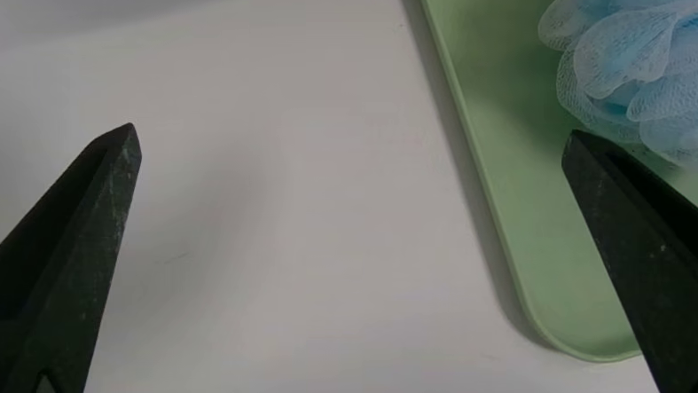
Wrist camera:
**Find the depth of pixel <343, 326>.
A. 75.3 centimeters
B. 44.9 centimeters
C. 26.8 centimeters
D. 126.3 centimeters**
C

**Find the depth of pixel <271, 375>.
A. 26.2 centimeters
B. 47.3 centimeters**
A

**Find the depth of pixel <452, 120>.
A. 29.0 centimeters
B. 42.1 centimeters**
A

